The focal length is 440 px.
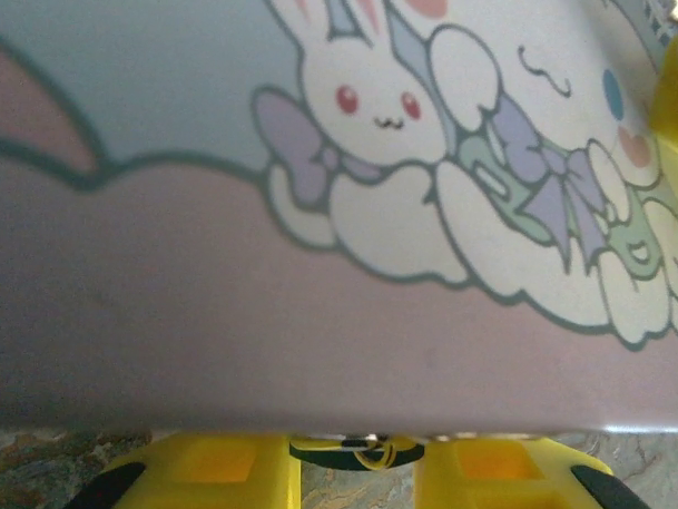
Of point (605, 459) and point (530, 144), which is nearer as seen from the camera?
point (530, 144)

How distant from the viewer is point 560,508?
0.052m

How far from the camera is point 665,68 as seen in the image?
63 millimetres

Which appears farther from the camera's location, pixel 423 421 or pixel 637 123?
pixel 637 123

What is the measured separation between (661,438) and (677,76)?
20.3 cm

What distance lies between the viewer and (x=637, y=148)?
0.060 meters

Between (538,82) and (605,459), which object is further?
(605,459)

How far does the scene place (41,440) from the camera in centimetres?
7.6

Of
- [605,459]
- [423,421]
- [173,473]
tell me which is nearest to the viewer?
[423,421]

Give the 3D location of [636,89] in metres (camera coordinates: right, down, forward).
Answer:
(0.044, -0.024, 0.063)

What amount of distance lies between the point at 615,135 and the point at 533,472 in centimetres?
4.8

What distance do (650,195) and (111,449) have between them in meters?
0.099

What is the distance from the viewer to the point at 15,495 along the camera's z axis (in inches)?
2.86

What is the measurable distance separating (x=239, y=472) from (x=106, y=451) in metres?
0.030

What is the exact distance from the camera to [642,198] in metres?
0.059

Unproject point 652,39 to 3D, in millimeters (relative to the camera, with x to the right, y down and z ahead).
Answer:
(49, -33, 66)

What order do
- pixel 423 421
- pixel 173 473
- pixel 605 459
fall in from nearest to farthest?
pixel 423 421
pixel 173 473
pixel 605 459

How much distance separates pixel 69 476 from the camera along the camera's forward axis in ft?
0.252

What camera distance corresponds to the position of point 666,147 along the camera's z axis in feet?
0.210

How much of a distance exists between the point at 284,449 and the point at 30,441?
0.045 meters

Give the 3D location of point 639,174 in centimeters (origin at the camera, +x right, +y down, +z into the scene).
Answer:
(4.2, -1.1, 5.9)

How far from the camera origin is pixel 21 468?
0.074 metres

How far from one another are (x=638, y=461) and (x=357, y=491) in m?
0.147
